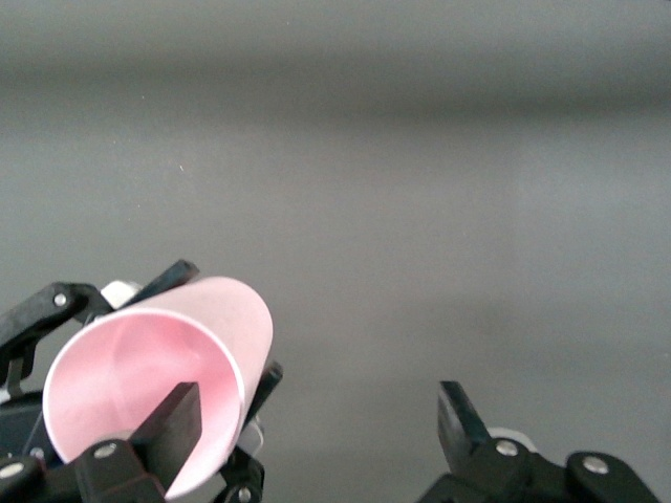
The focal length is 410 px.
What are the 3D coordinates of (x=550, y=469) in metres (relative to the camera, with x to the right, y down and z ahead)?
(0.054, 0.056, 0.103)

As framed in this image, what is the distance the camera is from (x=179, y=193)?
1.836ft

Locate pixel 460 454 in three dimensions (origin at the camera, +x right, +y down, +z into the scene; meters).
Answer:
(0.036, 0.059, 0.118)

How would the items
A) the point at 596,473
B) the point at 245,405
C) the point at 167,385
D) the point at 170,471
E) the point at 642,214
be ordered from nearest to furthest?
the point at 596,473, the point at 170,471, the point at 245,405, the point at 167,385, the point at 642,214

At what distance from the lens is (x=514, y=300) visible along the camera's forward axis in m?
0.533

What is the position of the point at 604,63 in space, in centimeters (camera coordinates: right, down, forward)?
(32.8, -23.4, 49.5)

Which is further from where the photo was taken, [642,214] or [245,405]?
[642,214]

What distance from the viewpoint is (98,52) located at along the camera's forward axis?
550 mm

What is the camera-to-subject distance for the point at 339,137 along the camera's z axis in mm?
532

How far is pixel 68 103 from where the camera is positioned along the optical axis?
0.562m

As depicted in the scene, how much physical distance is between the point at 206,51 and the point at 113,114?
0.513 ft

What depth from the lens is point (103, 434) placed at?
0.177 meters

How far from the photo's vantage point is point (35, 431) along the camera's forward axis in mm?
185

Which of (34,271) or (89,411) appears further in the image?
(34,271)

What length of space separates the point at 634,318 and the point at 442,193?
297 millimetres

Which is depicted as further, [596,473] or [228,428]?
[228,428]

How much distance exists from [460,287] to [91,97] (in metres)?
0.568

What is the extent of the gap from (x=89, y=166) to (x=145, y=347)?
0.478 meters

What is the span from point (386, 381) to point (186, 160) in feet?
1.346

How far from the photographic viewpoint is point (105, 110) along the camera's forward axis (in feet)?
1.830

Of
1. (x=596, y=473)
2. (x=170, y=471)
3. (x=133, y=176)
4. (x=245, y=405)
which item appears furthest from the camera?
(x=133, y=176)

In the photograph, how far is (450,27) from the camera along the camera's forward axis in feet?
1.660

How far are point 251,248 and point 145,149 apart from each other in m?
0.202
